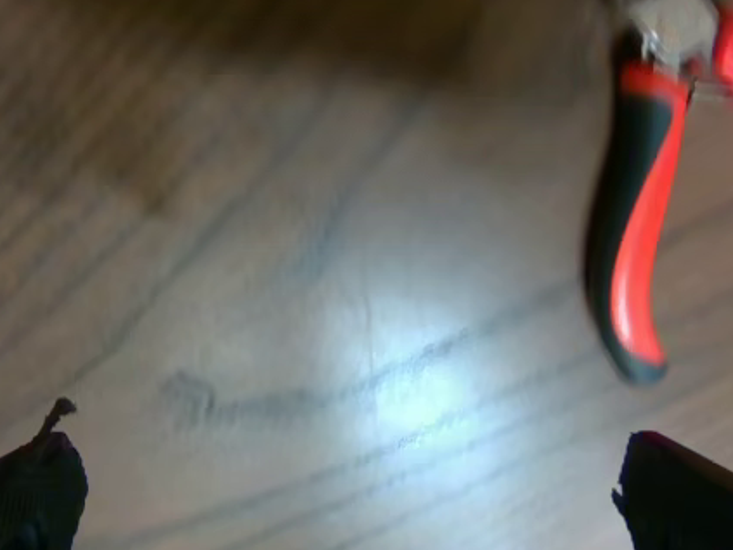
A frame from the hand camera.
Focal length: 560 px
depth at pixel (361,366):
15.3 cm
lens-to-pixel (392,26) distance:
12.0 cm
measured distance pixel (392,26) to pixel (525,347):
9.0 cm
distance from pixel (361,366) to pixel (579,533):
10.0 cm
depth at pixel (309,205):
13.4 cm
pixel (579,533) or pixel (688,136) nearer camera:
pixel (688,136)
pixel (418,479) observed depth:
17.1 cm
camera depth of pixel (525,347):
15.6 cm
